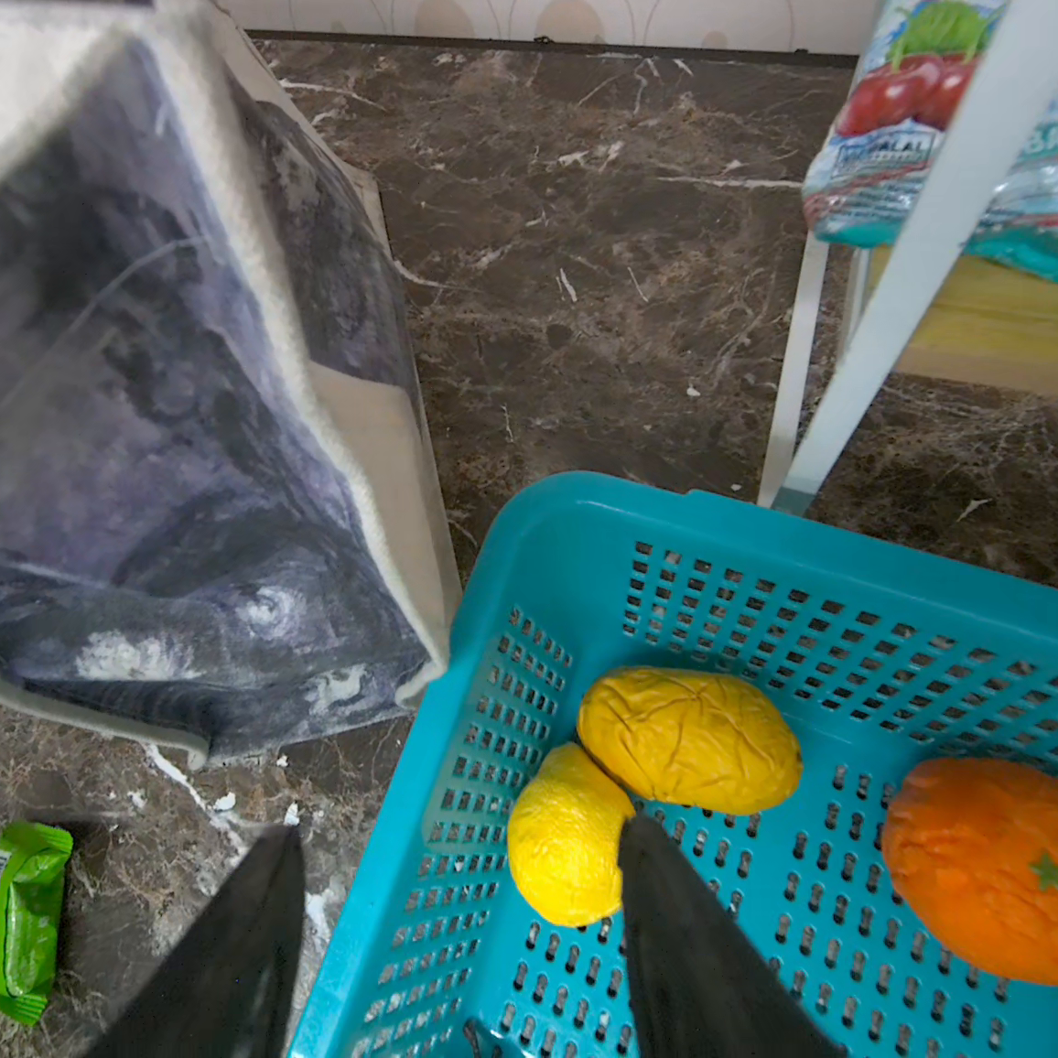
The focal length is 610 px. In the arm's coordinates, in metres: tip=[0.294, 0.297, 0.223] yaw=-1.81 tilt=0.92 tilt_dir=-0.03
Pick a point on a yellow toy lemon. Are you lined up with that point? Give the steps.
Yellow toy lemon: at (564, 835)
Where the gripper would land, going straight down: (562, 823)
Error right in the image: about 0.001 m
Error up in the image: about -0.004 m
Image right, in the arm's axes = (cos(yaw), sin(yaw)) = (cos(-1.81), sin(-1.81)) = (-0.237, -0.972)
Image up, in the arm's axes = (-sin(yaw), cos(yaw)) = (0.972, -0.237)
Move = error right * image right + error up * image up = 0.001 * (-0.237, -0.972) + (-0.004) * (0.972, -0.237) = (-0.004, 0.000) m
New position = tip + move = (0.294, 0.297) + (-0.004, 0.000) = (0.290, 0.297) m
Length of the move = sqrt((-0.004)^2 + 0.000^2) = 0.004 m
Lined up (within 0.02 m)? 0.004 < 0.02, so yes
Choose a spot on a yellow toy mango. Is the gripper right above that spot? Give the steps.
Yellow toy mango: at (687, 739)
Where the gripper would land, going straight down: (562, 823)
Error right in the image: about 0.049 m
Error up in the image: about 0.026 m
Image right, in the arm's axes = (cos(yaw), sin(yaw)) = (cos(-1.81), sin(-1.81)) = (-0.237, -0.972)
Image up, in the arm's axes = (-sin(yaw), cos(yaw)) = (0.972, -0.237)
Move = error right * image right + error up * image up = 0.049 * (-0.237, -0.972) + 0.026 * (0.972, -0.237) = (0.014, -0.054) m
New position = tip + move = (0.294, 0.297) + (0.014, -0.054) = (0.308, 0.243) m
Length of the move = sqrt(0.014^2 + (-0.054)^2) = 0.056 m
Lined up (within 0.02 m)? 0.056 >= 0.02, so no
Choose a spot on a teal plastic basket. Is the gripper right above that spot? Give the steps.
Teal plastic basket: at (820, 548)
Where the gripper would land, going straight down: (562, 823)
Error right in the image: about 0.093 m
Error up in the image: about 0.075 m
Image right, in the arm's axes = (cos(yaw), sin(yaw)) = (cos(-1.81), sin(-1.81)) = (-0.237, -0.972)
Image up, in the arm's axes = (-sin(yaw), cos(yaw)) = (0.972, -0.237)
Move = error right * image right + error up * image up = 0.093 * (-0.237, -0.972) + 0.075 * (0.972, -0.237) = (0.051, -0.108) m
New position = tip + move = (0.294, 0.297) + (0.051, -0.108) = (0.345, 0.189) m
Length of the move = sqrt(0.051^2 + (-0.108)^2) = 0.119 m
Lined up (within 0.02 m)? 0.119 >= 0.02, so no
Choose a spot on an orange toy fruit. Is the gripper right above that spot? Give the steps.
Orange toy fruit: at (1019, 873)
Where the gripper would land, going straight down: (562, 823)
Error right in the image: about 0.144 m
Error up in the image: about -0.013 m
Image right, in the arm's axes = (cos(yaw), sin(yaw)) = (cos(-1.81), sin(-1.81)) = (-0.237, -0.972)
Image up, in the arm's axes = (-sin(yaw), cos(yaw)) = (0.972, -0.237)
Move = error right * image right + error up * image up = 0.144 * (-0.237, -0.972) + (-0.013) * (0.972, -0.237) = (-0.047, -0.137) m
New position = tip + move = (0.294, 0.297) + (-0.047, -0.137) = (0.247, 0.160) m
Length of the move = sqrt((-0.047)^2 + (-0.137)^2) = 0.145 m
Lined up (within 0.02 m)? 0.145 >= 0.02, so no
